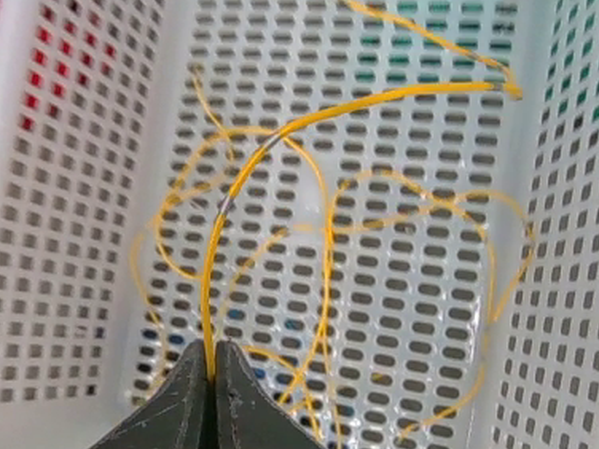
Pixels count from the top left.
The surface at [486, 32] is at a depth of 13.0 inches.
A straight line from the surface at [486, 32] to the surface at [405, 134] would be 2.5 inches long.
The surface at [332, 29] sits 13.6 inches from the camera.
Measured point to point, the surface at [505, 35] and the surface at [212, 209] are 6.8 inches apart.
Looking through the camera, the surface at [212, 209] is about 13.4 inches away.
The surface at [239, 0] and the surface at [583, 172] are 8.2 inches apart.
